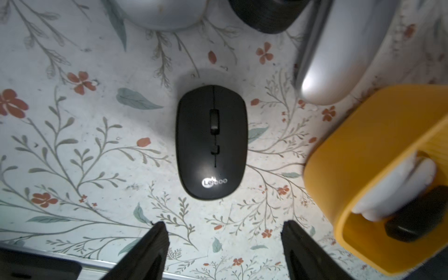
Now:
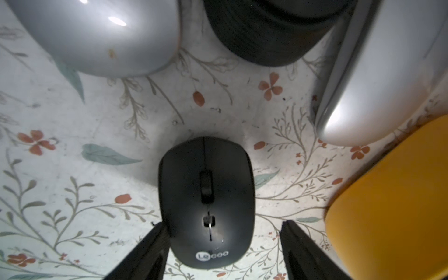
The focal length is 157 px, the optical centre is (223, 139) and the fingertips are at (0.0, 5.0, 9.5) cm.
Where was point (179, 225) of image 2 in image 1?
[190, 154]
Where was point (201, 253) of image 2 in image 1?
[206, 180]
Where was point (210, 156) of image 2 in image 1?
[218, 99]
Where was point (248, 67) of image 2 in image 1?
[249, 36]
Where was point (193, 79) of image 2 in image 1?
[209, 41]
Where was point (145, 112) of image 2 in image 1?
[171, 65]
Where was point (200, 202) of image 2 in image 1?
[209, 133]
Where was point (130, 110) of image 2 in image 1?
[160, 61]
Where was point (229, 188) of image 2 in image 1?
[230, 127]
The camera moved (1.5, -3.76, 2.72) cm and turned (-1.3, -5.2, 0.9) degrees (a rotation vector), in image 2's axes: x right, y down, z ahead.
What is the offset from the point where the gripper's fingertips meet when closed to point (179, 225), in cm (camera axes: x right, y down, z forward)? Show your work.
Match in image 1: (190, 154)
Lens distortion: small
With the camera's turn undone = (190, 154) rotated by (1.3, 5.2, -0.9) degrees = (205, 151)
Disparity in y = 151 − 225 = -74 px
Pixels from centre = 151 − 139 = 12 px
Depth = (focal length × move down − pixels from centre × move ahead) ÷ disparity = (157 × (-3.76) − 12 × 2.72) ÷ (-74) = (-590.32 − 32.64) ÷ (-74) = -622.96 ÷ (-74) = 8.4 cm
Right of the camera ≈ -2.3 cm
Down from the camera ≈ 4.3 cm
Offset = (right, down, depth) − fingertips = (-2.3, 4.3, 8.4) − (0.0, 5.0, 9.5) = (-2.3, -0.7, -1.1) cm
Would closing now pinch that exact spot? maybe
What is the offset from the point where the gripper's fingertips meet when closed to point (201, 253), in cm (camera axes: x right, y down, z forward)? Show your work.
Match in image 1: (206, 180)
Lens distortion: small
With the camera's turn undone = (206, 180) rotated by (1.3, 5.2, -0.9) degrees = (221, 176)
Disparity in y = 176 − 253 = -77 px
Pixels from centre = 176 − 139 = 37 px
Depth = (focal length × move down − pixels from centre × move ahead) ÷ disparity = (157 × (-3.76) − 37 × 2.72) ÷ (-77) = (-590.32 − 100.64) ÷ (-77) = -690.96 ÷ (-77) = 9.0 cm
Right of the camera ≈ -1.2 cm
Down from the camera ≈ 6.1 cm
Offset = (right, down, depth) − fingertips = (-1.2, 6.1, 9.0) − (0.0, 5.0, 9.5) = (-1.2, 1.1, -0.5) cm
Would closing now pinch that exact spot? yes
